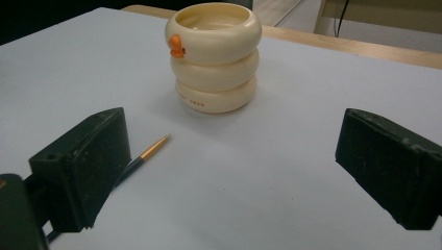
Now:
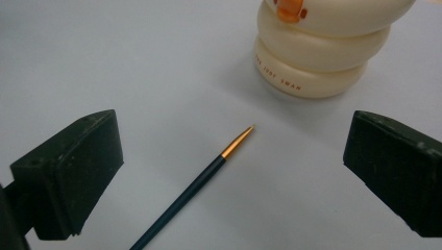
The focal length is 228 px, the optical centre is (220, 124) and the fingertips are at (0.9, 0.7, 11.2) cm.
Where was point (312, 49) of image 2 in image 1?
[200, 74]
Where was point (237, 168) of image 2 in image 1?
[152, 166]
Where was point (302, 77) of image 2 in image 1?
[203, 96]
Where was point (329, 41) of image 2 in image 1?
[211, 68]
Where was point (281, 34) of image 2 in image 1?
[180, 67]
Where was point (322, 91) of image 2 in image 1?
[221, 106]
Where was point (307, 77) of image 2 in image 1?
[206, 96]
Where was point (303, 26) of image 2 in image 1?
[189, 59]
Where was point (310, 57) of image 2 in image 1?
[201, 80]
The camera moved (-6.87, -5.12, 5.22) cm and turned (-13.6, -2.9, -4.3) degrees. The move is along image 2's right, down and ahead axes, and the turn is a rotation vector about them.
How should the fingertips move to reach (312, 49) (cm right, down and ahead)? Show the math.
In image 1: (200, 74)
Lens distortion: small
Corrected for the turn = (200, 74) rotated by (13.6, 2.9, 4.3) degrees = (217, 12)
Shift in x = 217 - 312 = -95 px
Pixels from centre = 217 - 220 = -3 px
Depth = (focal length × move right - pixels from centre × move ahead) / shift = (228 × (-6.87) - (-3) × 5.22) / (-95) = (-1566.36 - (-15.66)) / (-95) = -1550.7 / (-95) = 16.3 cm
Right of the camera = (x - centre x) × depth / focal length = (312 - 220) × 16.3 / 228 = 6.6 cm
Down from the camera = (y - centre y) × depth / focal length = (49 - 124) × 16.3 / 228 = -5.4 cm
Offset = (right, down, depth) - fingertips = (6.6, -5.4, 16.3) - (0.9, 0.7, 11.2) = (5.7, -6.1, 5.1) cm
If I closed now, would that point be between the fingertips? no
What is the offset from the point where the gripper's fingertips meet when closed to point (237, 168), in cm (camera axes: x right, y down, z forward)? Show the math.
In image 1: (152, 166)
Lens distortion: small
Corrected for the turn = (152, 166) rotated by (13.6, 2.9, 4.3) degrees = (164, 107)
Shift in x = 164 - 237 = -73 px
Pixels from centre = 164 - 220 = -56 px
Depth = (focal length × move right - pixels from centre × move ahead) / shift = (228 × (-6.87) - (-56) × 5.22) / (-73) = (-1566.36 - (-292.32)) / (-73) = -1274.04 / (-73) = 17.5 cm
Right of the camera = (x - centre x) × depth / focal length = (237 - 220) × 17.5 / 228 = 1.3 cm
Down from the camera = (y - centre y) × depth / focal length = (168 - 124) × 17.5 / 228 = 3.4 cm
Offset = (right, down, depth) - fingertips = (1.3, 3.4, 17.5) - (0.9, 0.7, 11.2) = (0.4, 2.7, 6.3) cm
If I closed now, would that point be between the fingertips? no
